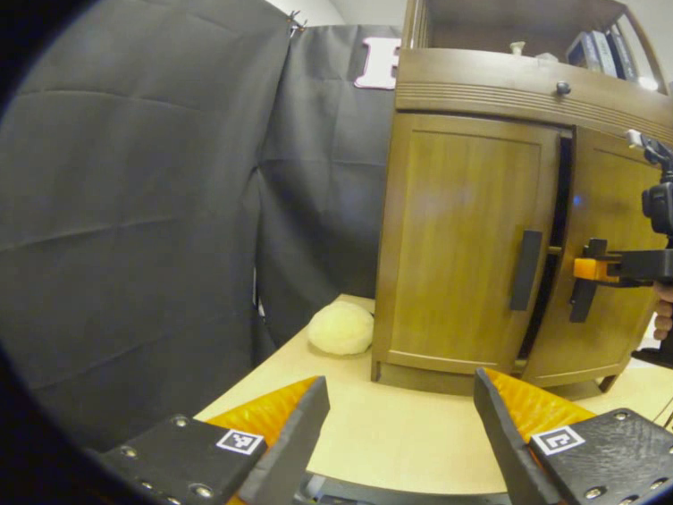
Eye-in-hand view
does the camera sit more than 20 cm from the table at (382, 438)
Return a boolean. True
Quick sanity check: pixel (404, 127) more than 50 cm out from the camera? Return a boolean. False
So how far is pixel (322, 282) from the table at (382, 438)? Approx. 57.9 cm.
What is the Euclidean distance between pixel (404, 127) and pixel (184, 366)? Approx. 85.0 cm.
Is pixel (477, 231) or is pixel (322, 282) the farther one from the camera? Pixel (322, 282).
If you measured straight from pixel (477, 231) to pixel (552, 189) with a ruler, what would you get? Approx. 13.0 cm.
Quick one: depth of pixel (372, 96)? Approx. 73.9 cm.
